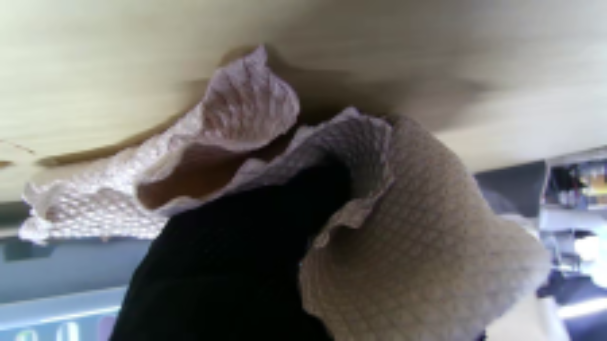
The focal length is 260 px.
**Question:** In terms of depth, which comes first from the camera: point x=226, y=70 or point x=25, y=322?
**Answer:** Point x=226, y=70.

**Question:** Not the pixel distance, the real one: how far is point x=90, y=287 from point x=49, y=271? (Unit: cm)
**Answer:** About 2.6 centimetres.

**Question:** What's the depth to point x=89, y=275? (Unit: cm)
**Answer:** About 14.9 centimetres.

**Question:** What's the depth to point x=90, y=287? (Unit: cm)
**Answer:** About 14.5 centimetres.

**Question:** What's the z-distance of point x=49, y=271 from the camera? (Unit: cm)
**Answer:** About 14.6 centimetres.

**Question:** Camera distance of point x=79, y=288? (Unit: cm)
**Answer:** About 14.3 centimetres.

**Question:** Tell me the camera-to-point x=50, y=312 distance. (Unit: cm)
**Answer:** About 13.2 centimetres.

